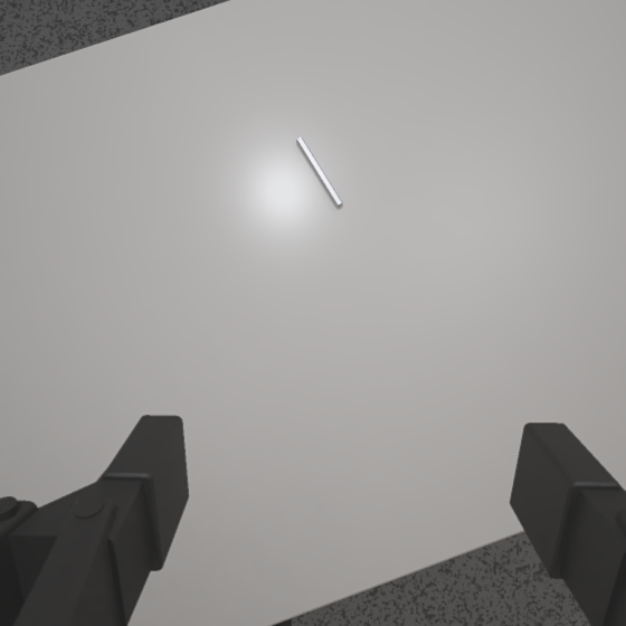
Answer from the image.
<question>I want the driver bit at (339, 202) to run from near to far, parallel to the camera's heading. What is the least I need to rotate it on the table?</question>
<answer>27 degrees.</answer>
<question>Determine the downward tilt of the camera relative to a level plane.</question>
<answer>83 degrees.</answer>
